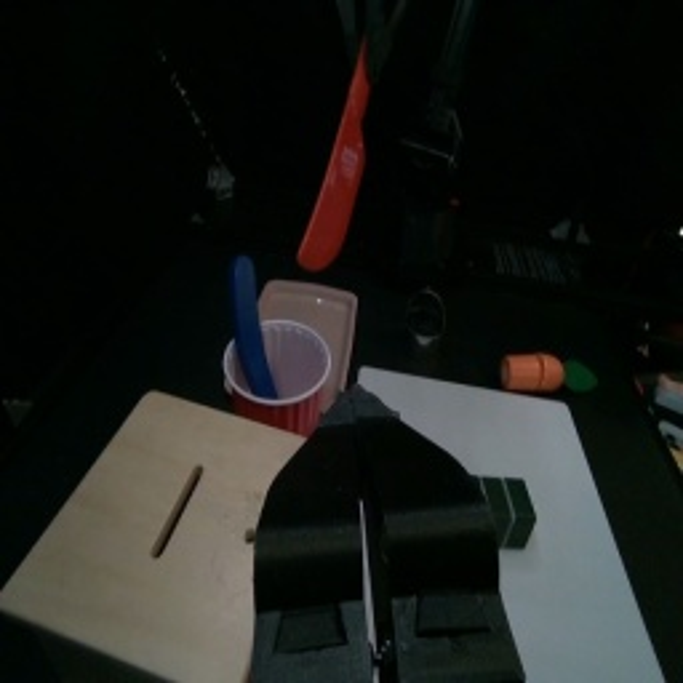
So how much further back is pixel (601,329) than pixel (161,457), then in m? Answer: 0.357
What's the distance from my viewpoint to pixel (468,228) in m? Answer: 0.840
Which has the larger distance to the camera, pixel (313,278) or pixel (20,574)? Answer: pixel (313,278)
